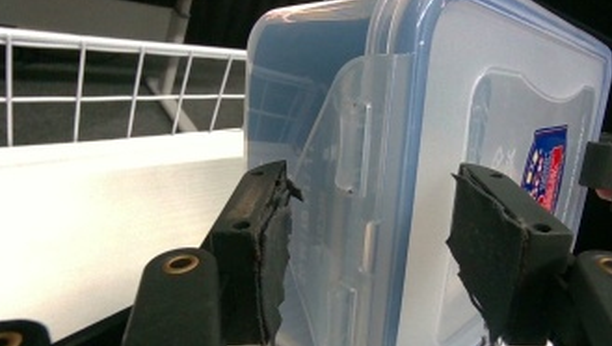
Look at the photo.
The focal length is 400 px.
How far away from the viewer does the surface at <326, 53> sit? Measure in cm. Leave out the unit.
11.3
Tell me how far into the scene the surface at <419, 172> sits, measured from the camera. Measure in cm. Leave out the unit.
9.6
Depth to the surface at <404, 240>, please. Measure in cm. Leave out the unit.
9.5
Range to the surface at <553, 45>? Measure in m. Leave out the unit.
0.172
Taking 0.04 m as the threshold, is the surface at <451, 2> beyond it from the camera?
yes
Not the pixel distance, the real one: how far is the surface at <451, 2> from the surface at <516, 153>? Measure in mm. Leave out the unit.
97
